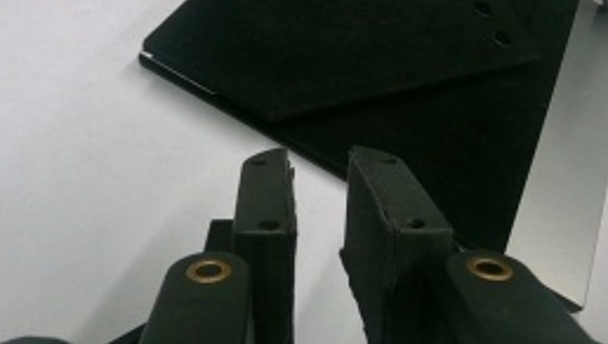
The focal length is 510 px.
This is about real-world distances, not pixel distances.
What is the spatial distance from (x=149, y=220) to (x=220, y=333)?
0.086 metres

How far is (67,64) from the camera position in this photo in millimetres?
160

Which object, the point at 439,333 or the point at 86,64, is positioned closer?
the point at 439,333

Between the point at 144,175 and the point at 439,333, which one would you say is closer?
the point at 439,333

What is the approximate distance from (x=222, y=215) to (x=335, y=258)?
35 millimetres

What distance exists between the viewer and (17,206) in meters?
0.132

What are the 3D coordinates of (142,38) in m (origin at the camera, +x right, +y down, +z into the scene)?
(-0.054, -0.044, 0.173)

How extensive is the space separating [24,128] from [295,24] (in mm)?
97

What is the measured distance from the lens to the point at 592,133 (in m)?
0.206

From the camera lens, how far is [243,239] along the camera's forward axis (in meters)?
0.080

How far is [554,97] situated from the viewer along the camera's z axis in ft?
0.686

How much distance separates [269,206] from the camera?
88 mm

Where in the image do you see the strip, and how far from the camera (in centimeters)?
[340,38], 19.0 centimeters

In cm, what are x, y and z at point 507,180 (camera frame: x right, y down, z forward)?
(7.0, 0.3, 17.9)

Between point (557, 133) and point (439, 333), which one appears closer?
point (439, 333)

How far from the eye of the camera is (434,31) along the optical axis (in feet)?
0.668

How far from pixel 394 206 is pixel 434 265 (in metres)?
0.012

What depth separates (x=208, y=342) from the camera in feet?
0.194
